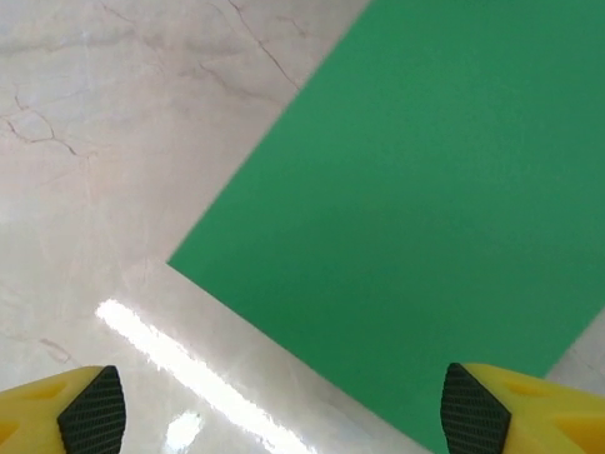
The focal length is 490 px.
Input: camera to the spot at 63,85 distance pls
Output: Approx. 0.172 m.
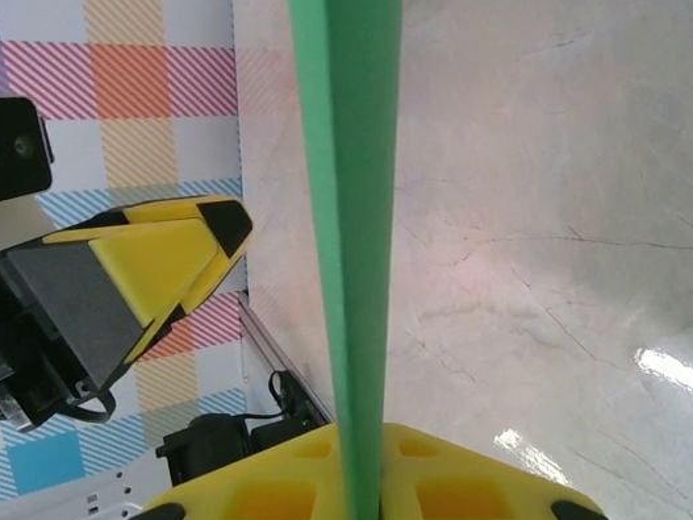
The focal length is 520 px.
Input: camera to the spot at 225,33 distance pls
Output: Approx. 0.664 m.
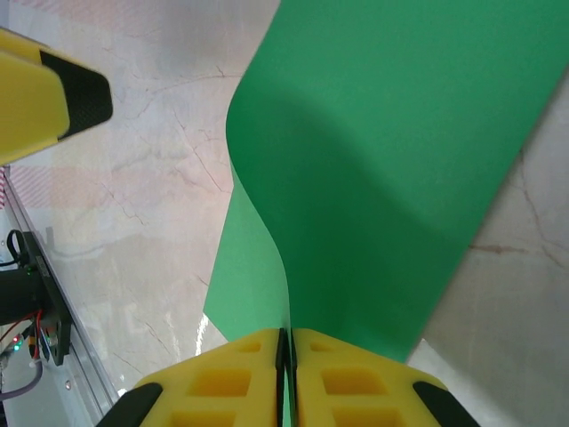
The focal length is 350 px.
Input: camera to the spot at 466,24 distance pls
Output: Approx. 0.086 m.
